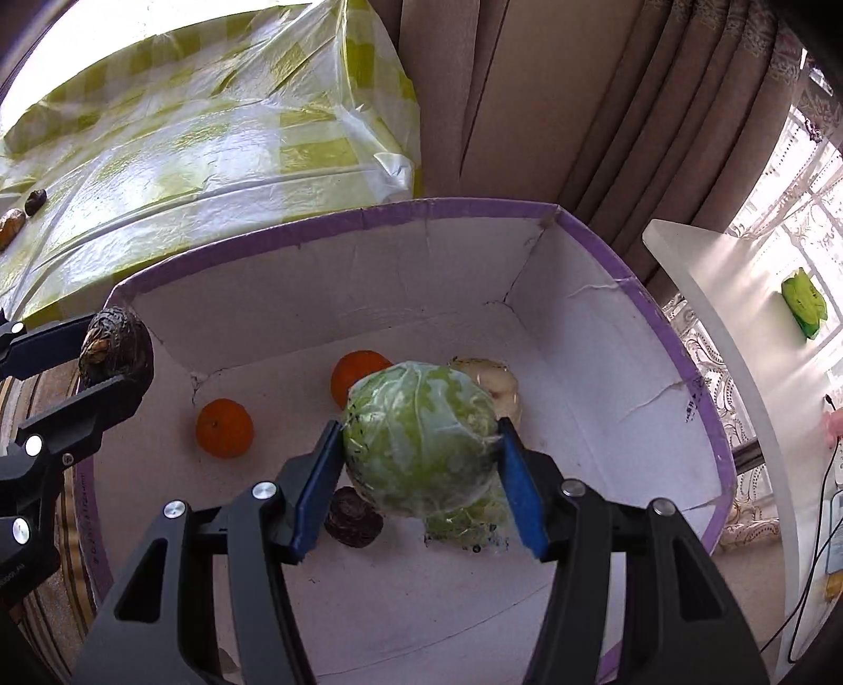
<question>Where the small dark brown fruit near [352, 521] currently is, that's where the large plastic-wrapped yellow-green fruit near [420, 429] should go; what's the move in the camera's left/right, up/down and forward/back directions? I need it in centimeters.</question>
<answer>4 left; 8 down; 7 forward</answer>
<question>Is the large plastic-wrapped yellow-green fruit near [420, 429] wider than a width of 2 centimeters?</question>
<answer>yes</answer>
